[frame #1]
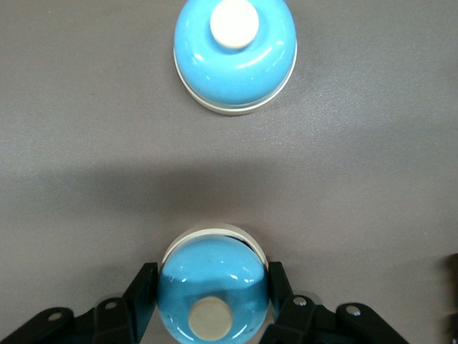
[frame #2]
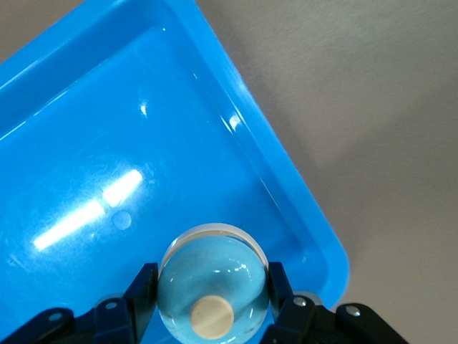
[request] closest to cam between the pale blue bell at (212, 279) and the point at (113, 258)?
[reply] the pale blue bell at (212, 279)
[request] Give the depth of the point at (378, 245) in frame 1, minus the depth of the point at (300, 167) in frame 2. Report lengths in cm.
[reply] -5.7 cm
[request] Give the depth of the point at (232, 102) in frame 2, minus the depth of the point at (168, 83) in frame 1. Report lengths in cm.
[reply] 2.8 cm
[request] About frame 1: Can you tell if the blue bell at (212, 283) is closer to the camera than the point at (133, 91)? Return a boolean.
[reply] true
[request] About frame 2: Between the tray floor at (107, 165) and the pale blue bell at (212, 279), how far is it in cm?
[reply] about 14.2 cm
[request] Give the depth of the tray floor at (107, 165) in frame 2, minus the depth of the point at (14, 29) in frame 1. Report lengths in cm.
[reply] 6.9 cm
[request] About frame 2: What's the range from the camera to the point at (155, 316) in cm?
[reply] about 23.7 cm
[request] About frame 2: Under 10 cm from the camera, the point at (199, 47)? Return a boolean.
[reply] false
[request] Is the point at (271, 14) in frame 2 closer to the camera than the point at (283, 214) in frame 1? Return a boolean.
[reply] false
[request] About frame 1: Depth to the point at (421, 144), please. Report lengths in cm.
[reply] about 15.4 cm
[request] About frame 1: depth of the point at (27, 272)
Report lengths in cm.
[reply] about 16.3 cm
